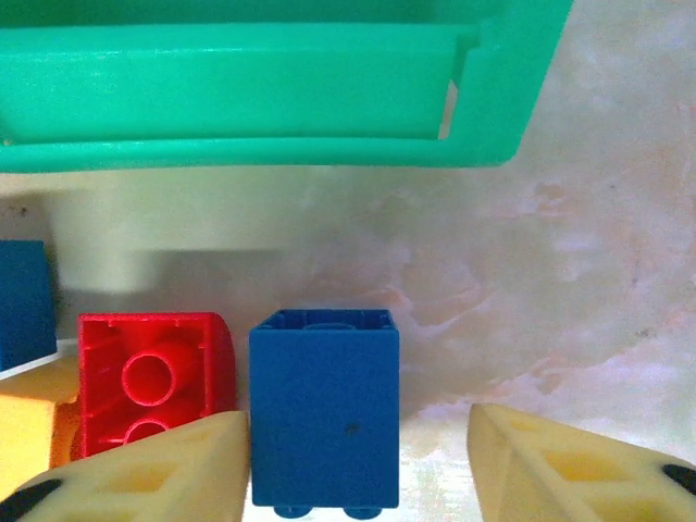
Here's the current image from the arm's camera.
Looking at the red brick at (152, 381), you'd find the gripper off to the right in this shot.
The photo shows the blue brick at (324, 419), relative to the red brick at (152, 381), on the right.
